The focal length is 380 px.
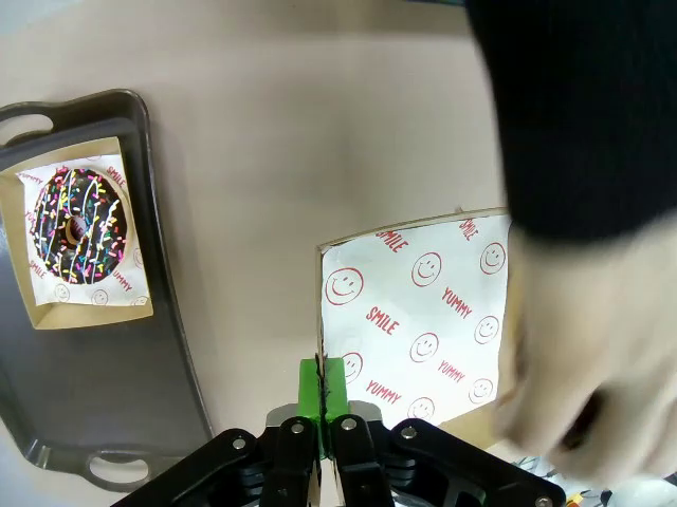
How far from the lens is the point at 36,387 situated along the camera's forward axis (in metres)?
0.316

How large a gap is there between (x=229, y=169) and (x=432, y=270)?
0.194 metres

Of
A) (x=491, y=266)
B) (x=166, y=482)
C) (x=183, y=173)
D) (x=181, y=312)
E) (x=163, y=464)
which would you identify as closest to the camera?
(x=166, y=482)

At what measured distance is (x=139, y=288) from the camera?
0.299 m

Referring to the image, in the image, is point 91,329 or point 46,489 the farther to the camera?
point 46,489

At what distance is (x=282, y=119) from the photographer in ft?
0.943

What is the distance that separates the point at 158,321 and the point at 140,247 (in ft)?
0.256

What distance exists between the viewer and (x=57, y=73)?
24.4 centimetres

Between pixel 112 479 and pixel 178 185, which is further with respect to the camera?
pixel 112 479

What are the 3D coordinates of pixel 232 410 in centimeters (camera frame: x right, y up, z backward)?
(-10.5, -15.1, -35.2)

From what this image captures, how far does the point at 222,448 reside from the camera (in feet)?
0.287

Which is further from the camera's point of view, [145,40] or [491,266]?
[145,40]

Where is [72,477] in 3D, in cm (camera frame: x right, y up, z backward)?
(-34.8, -28.8, -35.4)

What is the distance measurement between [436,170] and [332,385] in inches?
9.59

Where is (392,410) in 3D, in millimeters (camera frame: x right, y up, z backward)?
(29, -78, -185)

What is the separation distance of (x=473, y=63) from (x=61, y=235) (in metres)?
0.372

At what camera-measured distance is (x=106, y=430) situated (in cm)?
34.0

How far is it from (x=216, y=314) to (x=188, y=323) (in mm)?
28

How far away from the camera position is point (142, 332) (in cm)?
31.7

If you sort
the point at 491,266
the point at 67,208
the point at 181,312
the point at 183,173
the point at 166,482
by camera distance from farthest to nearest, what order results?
the point at 181,312, the point at 183,173, the point at 67,208, the point at 491,266, the point at 166,482

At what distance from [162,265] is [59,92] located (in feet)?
0.612

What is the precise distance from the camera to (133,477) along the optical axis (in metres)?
0.350

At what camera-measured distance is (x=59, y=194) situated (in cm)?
23.6
